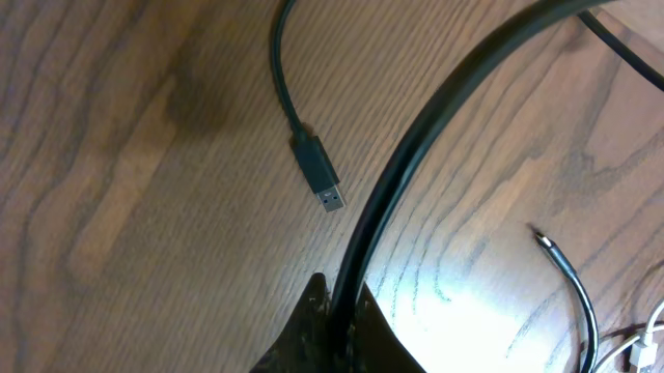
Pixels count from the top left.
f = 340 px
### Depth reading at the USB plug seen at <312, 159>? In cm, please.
18.0 centimetres

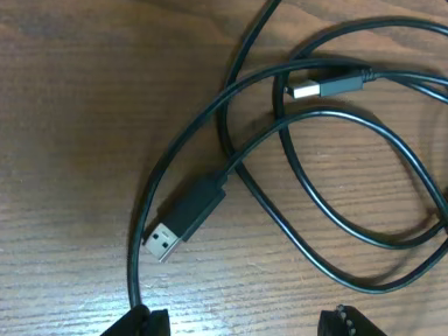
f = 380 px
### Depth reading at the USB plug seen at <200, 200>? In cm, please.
16.0 centimetres

